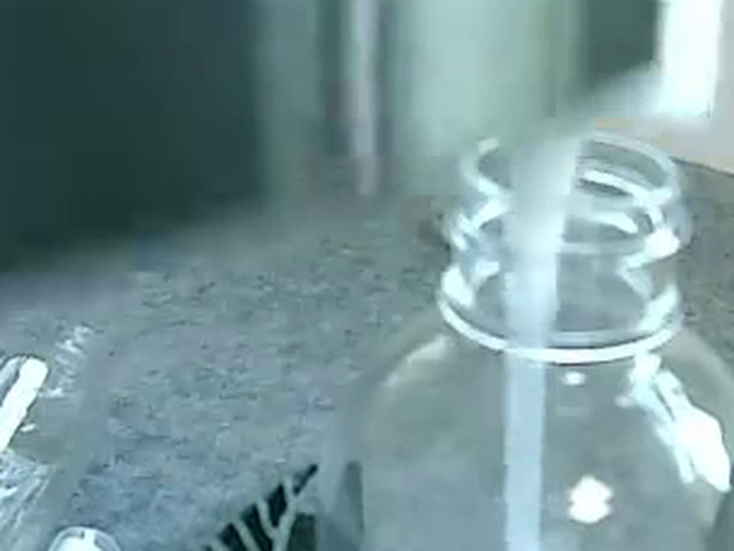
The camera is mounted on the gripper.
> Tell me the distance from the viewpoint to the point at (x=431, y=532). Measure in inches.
4.1 in
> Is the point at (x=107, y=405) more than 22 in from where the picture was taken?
no
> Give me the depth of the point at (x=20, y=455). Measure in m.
0.294 m
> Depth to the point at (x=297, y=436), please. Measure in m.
0.324 m
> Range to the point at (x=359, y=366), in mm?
352 mm
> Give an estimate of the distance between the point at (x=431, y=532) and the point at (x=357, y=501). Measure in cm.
1.0 cm
